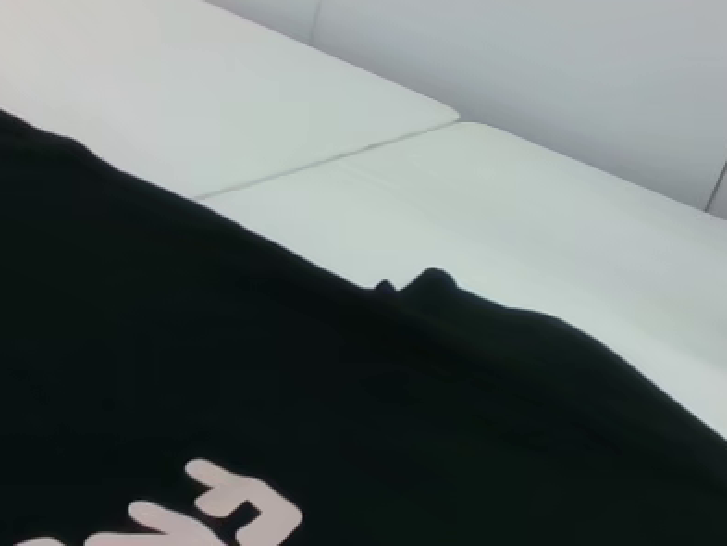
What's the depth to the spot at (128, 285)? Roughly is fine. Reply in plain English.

About 48 centimetres from the camera.

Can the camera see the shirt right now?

Yes.

